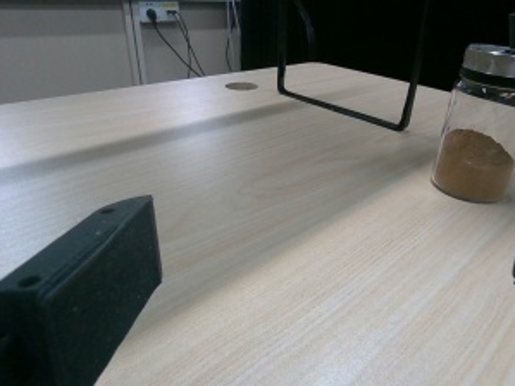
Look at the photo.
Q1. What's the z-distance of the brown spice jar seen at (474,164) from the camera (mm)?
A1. ~273 mm

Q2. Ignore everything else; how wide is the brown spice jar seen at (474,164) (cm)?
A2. ~5.3 cm

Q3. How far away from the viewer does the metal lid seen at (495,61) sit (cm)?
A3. ~24.2 cm

